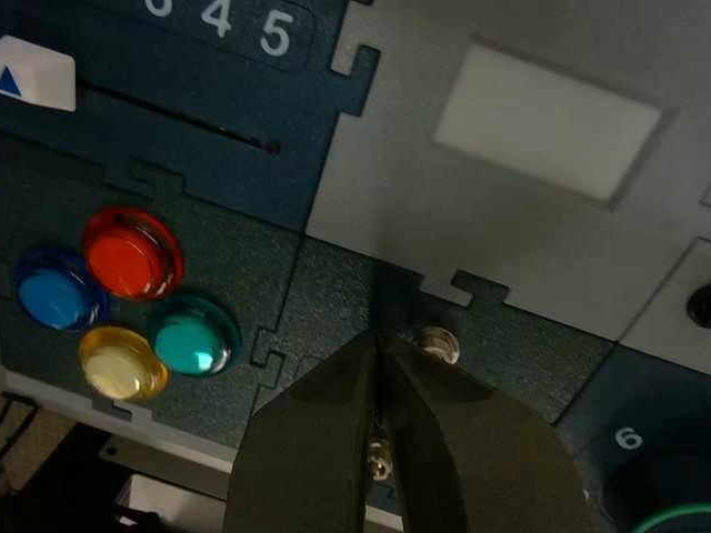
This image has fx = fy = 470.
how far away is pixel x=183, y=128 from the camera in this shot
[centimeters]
about 12.8cm
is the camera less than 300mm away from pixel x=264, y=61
yes
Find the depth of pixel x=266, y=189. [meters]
about 0.133m
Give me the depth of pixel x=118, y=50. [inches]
about 4.7in
